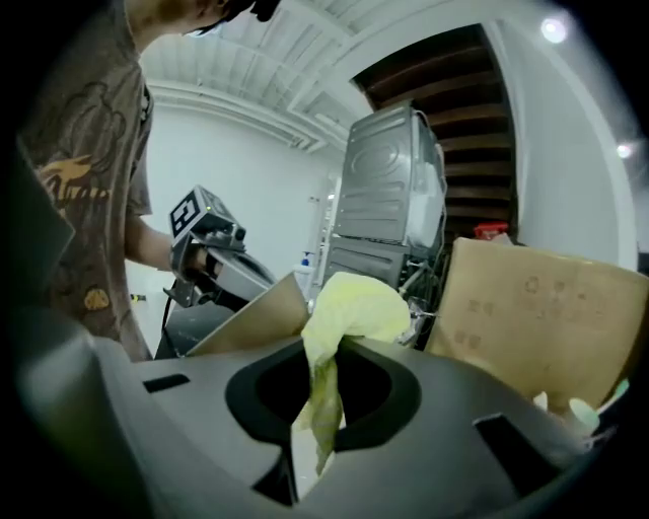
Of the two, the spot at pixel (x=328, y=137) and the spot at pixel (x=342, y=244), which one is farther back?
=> The spot at pixel (x=328, y=137).
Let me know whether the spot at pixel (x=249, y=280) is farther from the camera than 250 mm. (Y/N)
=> N.
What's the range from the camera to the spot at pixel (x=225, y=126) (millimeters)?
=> 1431 mm.
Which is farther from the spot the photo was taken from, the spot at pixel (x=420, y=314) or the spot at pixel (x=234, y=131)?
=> The spot at pixel (x=234, y=131).
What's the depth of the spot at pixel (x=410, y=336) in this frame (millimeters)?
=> 247 mm.
